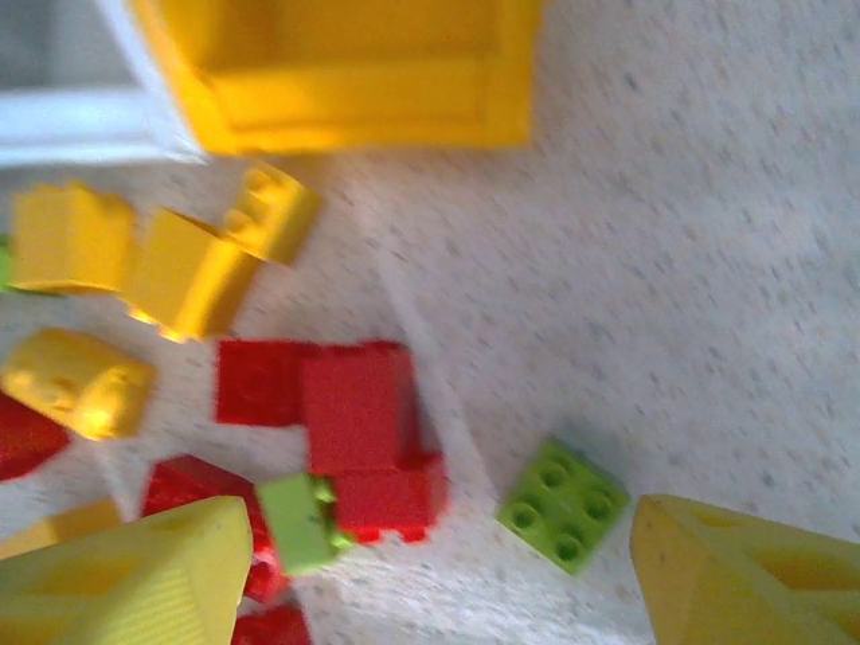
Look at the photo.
Is the green brick near (562, 505) neither left of the centre nor in the exact middle of the photo?
yes
To drag a cursor across this photo from the green brick near (562, 505) to the red bricks near (356, 403), which way would you move the mouse, right or left?
left
If the screen darkens row by row starting at the bottom, which of the red bricks near (356, 403) or the green brick near (562, 505) goes dark first?
the green brick
